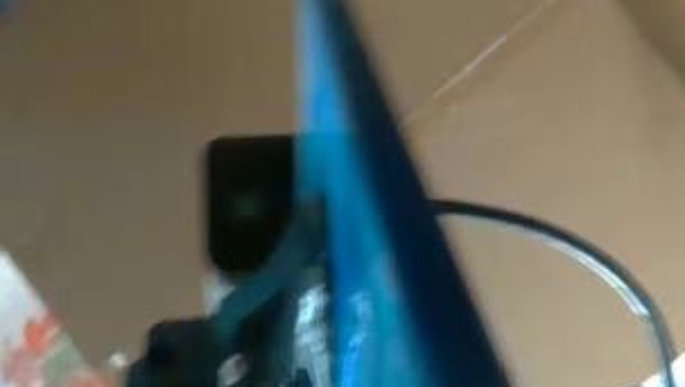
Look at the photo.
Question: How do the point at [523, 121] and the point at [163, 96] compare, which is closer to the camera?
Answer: the point at [523, 121]

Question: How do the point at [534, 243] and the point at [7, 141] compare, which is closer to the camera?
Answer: the point at [534, 243]

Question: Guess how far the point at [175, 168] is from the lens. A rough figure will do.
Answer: 914 mm

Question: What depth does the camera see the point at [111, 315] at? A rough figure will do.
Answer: 976 mm

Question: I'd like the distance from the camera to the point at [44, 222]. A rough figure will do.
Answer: 984 mm

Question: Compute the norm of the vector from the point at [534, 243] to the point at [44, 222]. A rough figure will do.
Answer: 606 mm

